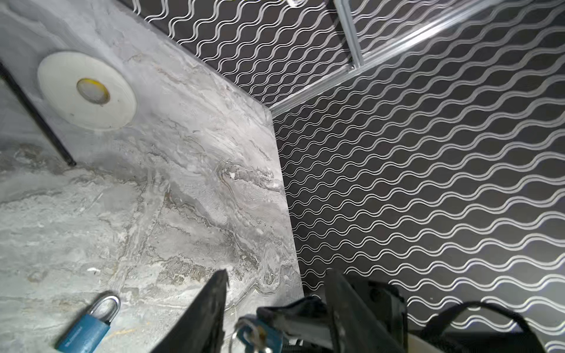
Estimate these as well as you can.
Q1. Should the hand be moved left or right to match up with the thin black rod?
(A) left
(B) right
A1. A

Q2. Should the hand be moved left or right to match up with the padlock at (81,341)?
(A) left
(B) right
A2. A

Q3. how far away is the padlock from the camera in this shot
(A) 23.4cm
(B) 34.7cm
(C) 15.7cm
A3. A

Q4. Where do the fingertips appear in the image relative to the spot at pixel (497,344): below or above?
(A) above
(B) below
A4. A

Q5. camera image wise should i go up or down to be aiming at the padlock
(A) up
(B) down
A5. B

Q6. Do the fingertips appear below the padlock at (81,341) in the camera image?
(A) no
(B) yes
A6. A

